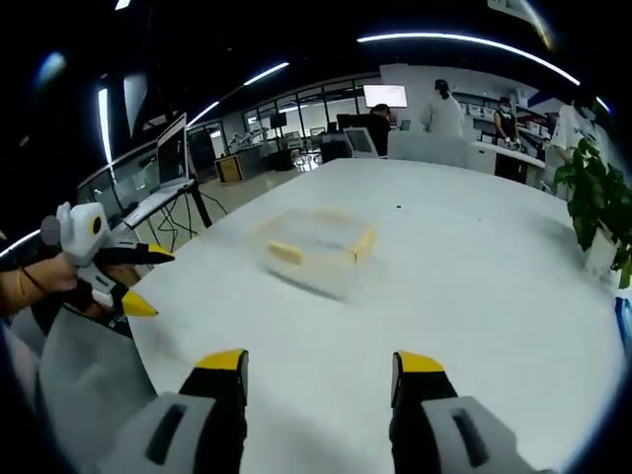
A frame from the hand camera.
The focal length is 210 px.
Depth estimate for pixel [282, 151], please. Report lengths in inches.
170.3in
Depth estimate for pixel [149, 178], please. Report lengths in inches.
152.8in
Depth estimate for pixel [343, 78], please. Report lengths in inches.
147.6in
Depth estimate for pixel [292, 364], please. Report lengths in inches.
8.2in
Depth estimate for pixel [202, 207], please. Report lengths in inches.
30.7in
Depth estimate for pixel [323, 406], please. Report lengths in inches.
6.4in
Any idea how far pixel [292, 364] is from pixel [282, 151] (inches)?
191.5in
